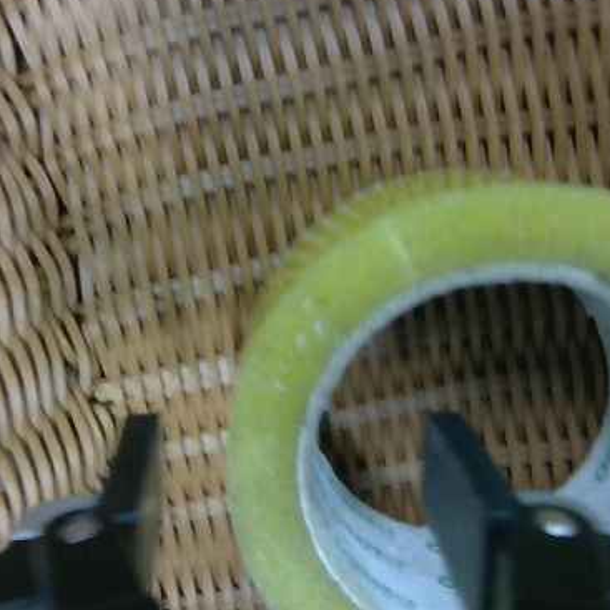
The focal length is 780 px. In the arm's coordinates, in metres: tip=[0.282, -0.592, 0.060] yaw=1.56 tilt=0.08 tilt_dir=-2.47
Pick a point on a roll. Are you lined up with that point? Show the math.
Roll: pixel (353, 579)
Where the gripper would land: (295, 453)
Offset right in the picture ≈ 0.012 m
Offset up in the picture ≈ -0.030 m
Picture right, in the arm's axes = (cos(yaw), sin(yaw)) = (cos(1.56), sin(1.56)) = (0.011, 1.000)
Picture up, in the arm's axes = (-sin(yaw), cos(yaw)) = (-1.000, 0.011)
Move = offset right × picture right + offset up × picture up = 0.012 × (0.011, 1.000) + (-0.030) × (-1.000, 0.011) = (0.030, 0.012) m
Goal = tip + move = (0.282, -0.592) + (0.030, 0.012) = (0.312, -0.580) m
Distance to move = √(0.030² + 0.012²) = 0.032 m
Lined up (within 0.02 m)? 0.032 ≥ 0.02, so no
